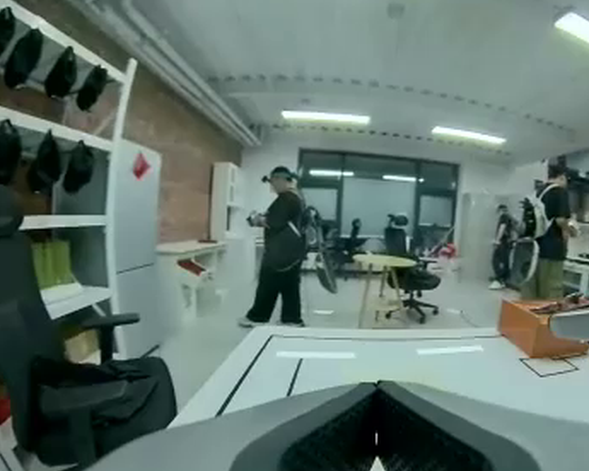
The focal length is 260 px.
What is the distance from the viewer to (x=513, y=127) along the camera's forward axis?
2918 mm

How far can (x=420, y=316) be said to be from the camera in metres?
2.48

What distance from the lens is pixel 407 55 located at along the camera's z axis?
230.2 centimetres

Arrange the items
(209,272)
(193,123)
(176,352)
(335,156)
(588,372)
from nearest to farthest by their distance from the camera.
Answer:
(588,372), (176,352), (209,272), (193,123), (335,156)

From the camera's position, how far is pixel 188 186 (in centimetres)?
354.4

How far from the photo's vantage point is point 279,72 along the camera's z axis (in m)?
3.12

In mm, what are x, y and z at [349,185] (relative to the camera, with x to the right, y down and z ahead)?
(955, -923, 4581)

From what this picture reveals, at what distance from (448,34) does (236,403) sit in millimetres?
2974

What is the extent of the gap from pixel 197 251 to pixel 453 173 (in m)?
4.34

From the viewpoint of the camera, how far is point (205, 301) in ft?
10.22

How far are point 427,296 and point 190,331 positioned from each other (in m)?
3.02

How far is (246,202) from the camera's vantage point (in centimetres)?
508.6

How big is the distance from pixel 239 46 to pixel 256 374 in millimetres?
3250

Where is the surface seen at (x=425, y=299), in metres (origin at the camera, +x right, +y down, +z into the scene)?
(1.772, 0.894, 3.156)

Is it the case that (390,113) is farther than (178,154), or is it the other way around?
(390,113)

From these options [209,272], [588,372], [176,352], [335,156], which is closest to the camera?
[588,372]

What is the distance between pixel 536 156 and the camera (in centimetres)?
340.2

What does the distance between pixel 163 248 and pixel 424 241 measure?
4.05 m

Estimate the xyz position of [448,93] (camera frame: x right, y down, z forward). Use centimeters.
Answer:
(192.5, -199.0, 281.6)

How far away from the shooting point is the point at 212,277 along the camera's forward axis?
101.30 inches

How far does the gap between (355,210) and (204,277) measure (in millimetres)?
2973

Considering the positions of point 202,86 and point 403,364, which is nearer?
point 403,364

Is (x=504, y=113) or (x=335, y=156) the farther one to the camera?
(x=335, y=156)
